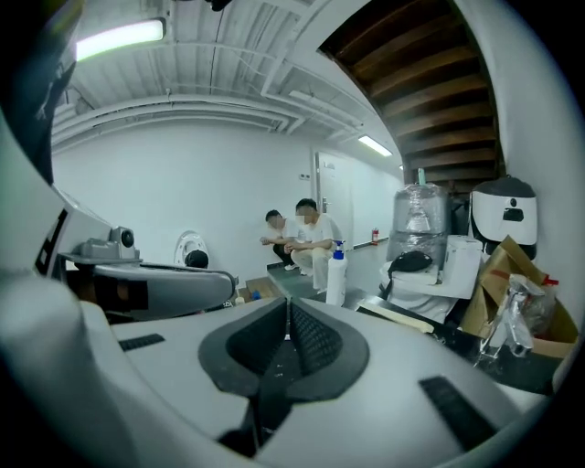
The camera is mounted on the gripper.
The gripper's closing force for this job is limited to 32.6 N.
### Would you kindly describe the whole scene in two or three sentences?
Dark, textured gripper jaws on a pale body fill the foreground of this fisheye view. Behind them are a white pump bottle, plastic-wrapped items, a cardboard box and some white equipment, while two people in light tops are together near the back wall. The ceiling has exposed pipes and bright lights, and the underside of a wooden staircase or similar slatted structure is at the upper right.

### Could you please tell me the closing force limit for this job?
The closing force limit for this job is 32.6 N.

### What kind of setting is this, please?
An indoor room with white walls

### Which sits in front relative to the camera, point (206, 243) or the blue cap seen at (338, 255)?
blue cap seen at (338, 255)

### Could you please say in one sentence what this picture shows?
A wide fisheye view over a gripper's dark, textured jaws shows a white-walled room with a pump bottle, assorted equipment and two people near the back wall.

